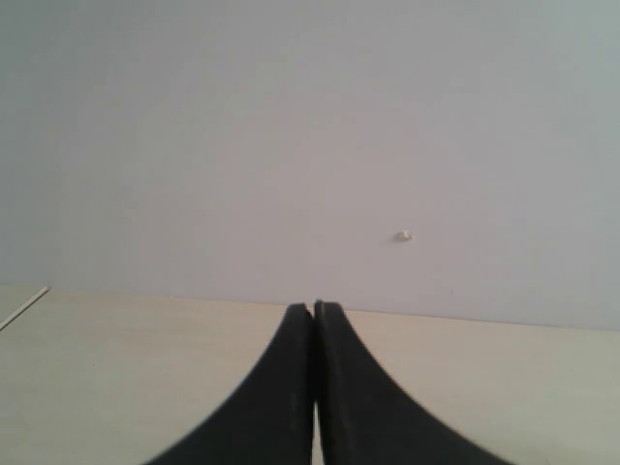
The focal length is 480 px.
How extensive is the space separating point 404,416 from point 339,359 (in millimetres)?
20

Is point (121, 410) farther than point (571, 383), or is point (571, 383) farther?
point (571, 383)

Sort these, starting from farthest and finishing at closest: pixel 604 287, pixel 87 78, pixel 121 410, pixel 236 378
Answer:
1. pixel 604 287
2. pixel 87 78
3. pixel 236 378
4. pixel 121 410

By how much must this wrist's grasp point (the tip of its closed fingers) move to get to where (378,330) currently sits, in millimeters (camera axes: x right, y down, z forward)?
(99, 139, 563)

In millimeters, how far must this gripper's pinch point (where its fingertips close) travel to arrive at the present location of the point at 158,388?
473

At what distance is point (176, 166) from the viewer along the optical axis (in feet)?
2.151

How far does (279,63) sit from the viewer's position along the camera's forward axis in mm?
593

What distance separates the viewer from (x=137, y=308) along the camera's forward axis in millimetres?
704

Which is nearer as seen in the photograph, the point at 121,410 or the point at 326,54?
the point at 121,410

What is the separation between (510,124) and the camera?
606mm

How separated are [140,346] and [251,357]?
14.2cm

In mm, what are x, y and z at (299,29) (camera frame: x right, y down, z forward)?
(-10, -218, 576)

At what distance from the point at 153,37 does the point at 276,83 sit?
0.160 m

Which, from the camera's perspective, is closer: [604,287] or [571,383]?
[571,383]

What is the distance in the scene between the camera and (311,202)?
26.15 inches

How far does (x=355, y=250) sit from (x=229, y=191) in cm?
19.9

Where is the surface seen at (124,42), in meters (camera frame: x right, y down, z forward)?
(-0.227, -0.209, 0.596)

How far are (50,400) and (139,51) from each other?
41.2 centimetres

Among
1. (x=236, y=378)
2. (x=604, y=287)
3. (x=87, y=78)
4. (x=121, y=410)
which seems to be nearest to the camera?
(x=121, y=410)

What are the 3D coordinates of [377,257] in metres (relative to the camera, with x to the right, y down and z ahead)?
(0.101, 0.067, 0.692)

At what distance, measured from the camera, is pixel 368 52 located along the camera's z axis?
0.582m

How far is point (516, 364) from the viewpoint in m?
0.620

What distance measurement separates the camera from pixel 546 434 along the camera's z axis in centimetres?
49.4

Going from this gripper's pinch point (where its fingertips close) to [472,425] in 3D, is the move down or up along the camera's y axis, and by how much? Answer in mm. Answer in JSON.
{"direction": "down", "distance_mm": 191}

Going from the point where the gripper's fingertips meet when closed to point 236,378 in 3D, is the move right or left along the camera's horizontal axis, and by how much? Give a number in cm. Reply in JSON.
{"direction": "left", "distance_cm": 8.4}

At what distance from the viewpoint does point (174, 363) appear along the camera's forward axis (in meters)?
0.576

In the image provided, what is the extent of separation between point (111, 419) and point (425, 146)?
47.7 cm
